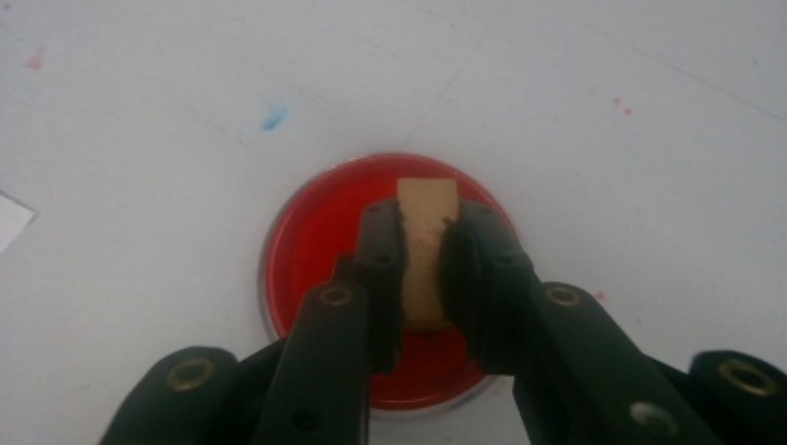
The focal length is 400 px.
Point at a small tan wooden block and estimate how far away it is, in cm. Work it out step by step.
Pixel: (427, 197)
Endpoints: (427, 178), (427, 330)
Apparent size = 330 - 178 = 152 px
Physical size ≈ 3.7 cm
Depth = focal length · physical size / apparent size = 400 · 3.7 / 152 = 9.7 cm
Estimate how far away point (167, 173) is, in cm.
14.0
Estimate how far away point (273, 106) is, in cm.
15.3
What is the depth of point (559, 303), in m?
0.07
